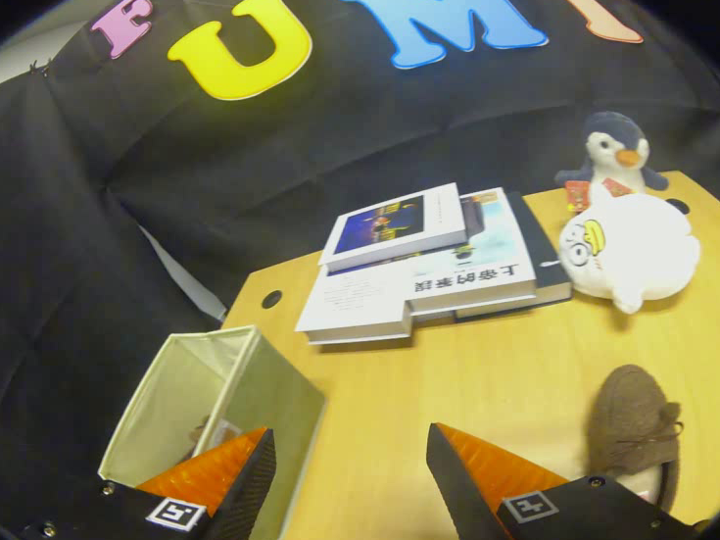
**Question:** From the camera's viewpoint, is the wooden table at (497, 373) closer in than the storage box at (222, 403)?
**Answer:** no

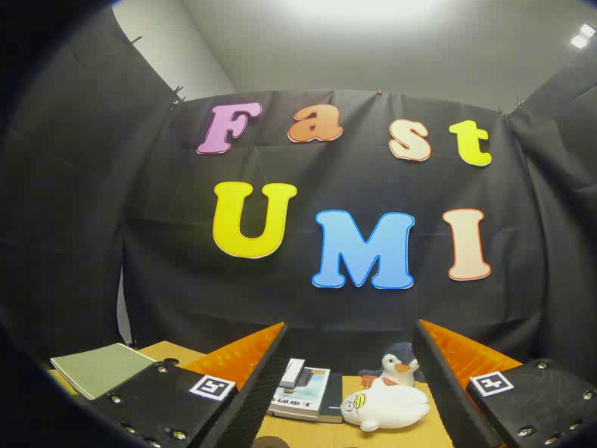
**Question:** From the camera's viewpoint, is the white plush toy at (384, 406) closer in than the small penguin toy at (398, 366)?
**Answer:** yes

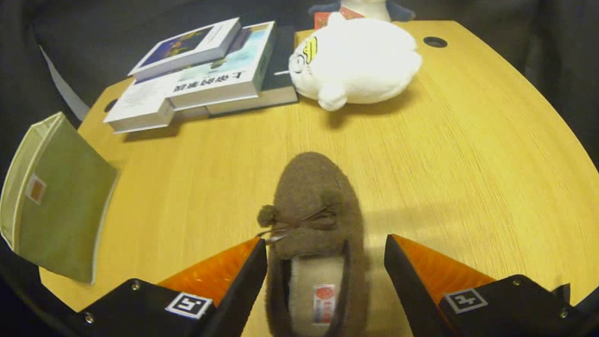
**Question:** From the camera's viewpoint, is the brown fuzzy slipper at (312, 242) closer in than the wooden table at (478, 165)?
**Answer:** yes

